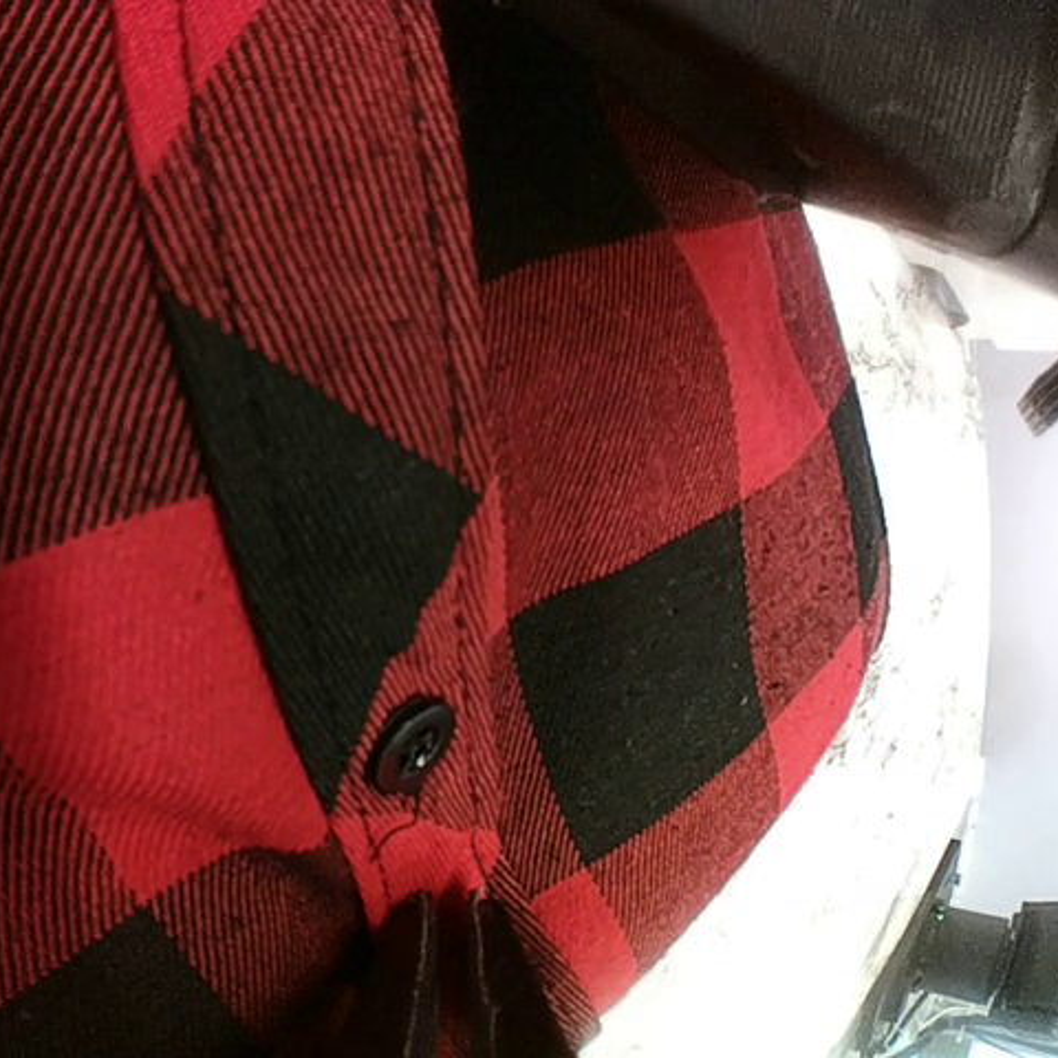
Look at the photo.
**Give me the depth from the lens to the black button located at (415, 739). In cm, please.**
around 8.0 cm

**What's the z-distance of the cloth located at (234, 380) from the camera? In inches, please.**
around 2.4 in

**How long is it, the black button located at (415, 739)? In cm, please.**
around 1.2 cm

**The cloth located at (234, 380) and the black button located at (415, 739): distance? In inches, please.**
around 1.7 in

